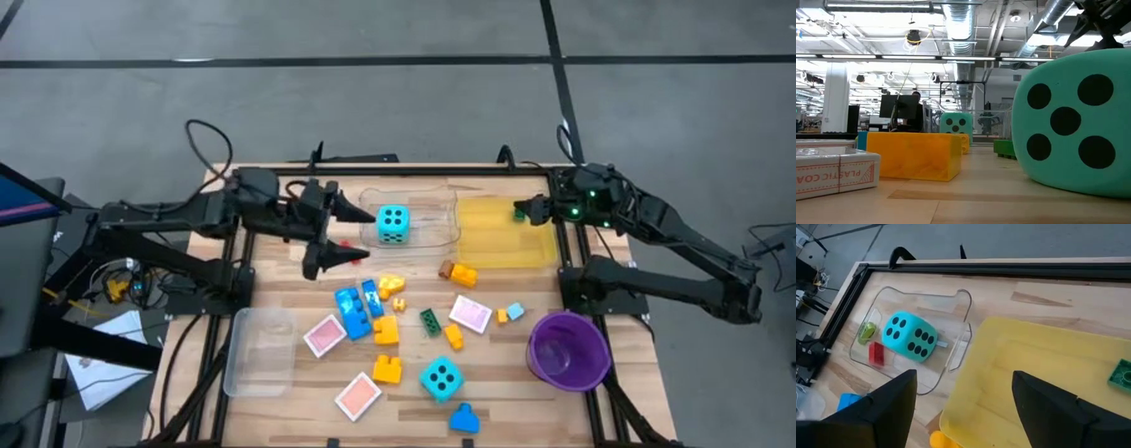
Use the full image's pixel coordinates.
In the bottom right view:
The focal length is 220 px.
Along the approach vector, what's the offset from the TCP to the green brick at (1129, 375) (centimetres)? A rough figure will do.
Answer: roughly 12 cm
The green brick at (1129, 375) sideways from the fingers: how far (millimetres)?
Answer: right by 203 mm
